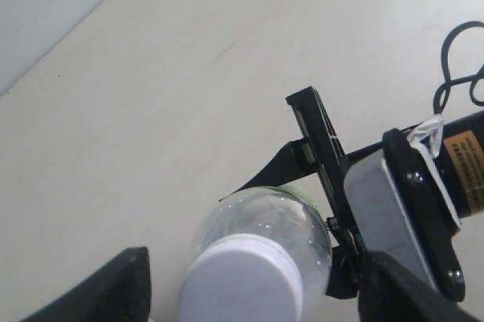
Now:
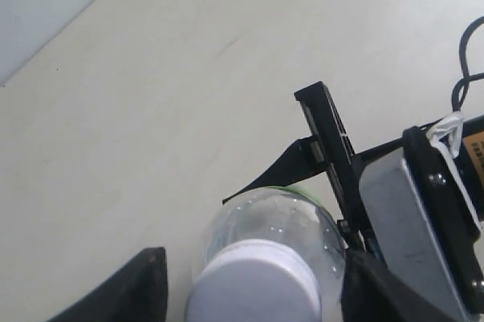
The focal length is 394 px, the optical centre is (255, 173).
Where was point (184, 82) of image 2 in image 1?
[181, 87]
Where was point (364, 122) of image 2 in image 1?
[355, 125]
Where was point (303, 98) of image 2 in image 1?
[294, 103]
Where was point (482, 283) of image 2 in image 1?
[458, 273]
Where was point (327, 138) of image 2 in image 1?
[318, 140]
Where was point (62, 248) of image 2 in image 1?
[64, 249]
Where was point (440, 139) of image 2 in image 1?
[420, 141]
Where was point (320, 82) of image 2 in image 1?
[311, 87]
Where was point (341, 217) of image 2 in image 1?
[331, 215]
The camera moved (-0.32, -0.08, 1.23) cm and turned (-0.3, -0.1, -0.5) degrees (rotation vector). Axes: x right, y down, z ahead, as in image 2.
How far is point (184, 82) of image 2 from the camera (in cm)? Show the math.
Same point in image 1: (181, 87)
Lens distortion: small
With the camera's turn undone = (181, 87) rotated by (0.3, 0.1, 0.5) degrees = (182, 84)
Parallax in x = 182 - 184 = -2 px, too small to triangulate
Estimated depth ≈ 37.6 cm
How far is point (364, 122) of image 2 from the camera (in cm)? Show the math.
Same point in image 1: (355, 125)
Lens distortion: small
With the camera's turn undone = (355, 125) rotated by (0.3, 0.1, 0.5) degrees = (356, 124)
Parallax in x = 356 - 364 = -8 px, too small to triangulate
Estimated depth ≈ 36.1 cm
